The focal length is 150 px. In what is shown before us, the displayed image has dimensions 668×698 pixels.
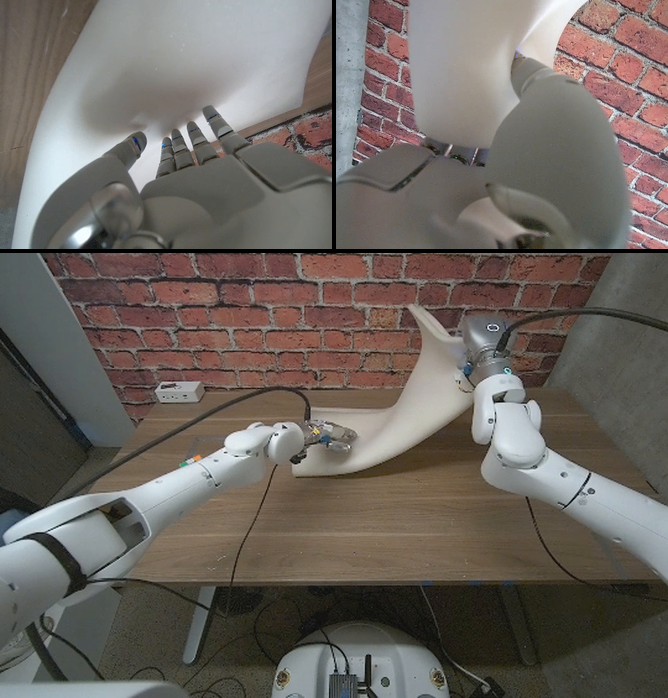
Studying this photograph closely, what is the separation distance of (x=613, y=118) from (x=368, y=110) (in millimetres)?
844

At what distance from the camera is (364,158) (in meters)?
0.616

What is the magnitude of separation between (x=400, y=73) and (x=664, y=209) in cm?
103.1

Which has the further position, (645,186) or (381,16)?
(645,186)

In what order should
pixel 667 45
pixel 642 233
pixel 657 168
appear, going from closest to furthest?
pixel 667 45
pixel 657 168
pixel 642 233

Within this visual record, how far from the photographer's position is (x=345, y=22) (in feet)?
1.544

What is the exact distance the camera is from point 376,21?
452mm

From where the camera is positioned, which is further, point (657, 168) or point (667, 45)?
point (657, 168)

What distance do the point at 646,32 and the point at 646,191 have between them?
1.585ft

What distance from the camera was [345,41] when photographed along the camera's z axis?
0.486 m

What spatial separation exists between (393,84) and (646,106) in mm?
798

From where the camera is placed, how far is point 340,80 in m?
0.510

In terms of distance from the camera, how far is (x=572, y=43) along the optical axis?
441 millimetres

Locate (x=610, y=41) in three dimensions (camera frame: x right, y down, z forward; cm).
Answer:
(29.0, -20.6, 43.4)

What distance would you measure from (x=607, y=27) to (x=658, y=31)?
0.123 m

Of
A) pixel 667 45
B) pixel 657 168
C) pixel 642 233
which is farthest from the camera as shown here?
pixel 642 233

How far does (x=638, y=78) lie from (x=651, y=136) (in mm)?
182

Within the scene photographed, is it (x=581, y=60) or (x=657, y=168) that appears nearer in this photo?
(x=581, y=60)

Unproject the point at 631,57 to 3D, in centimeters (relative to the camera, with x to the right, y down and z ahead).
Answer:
(35.1, -16.9, 44.1)

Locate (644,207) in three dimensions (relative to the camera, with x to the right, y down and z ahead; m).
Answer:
(0.525, 0.286, 0.587)

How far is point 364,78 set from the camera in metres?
0.562

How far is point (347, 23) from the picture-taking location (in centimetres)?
47.5

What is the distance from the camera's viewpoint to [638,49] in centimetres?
43.5
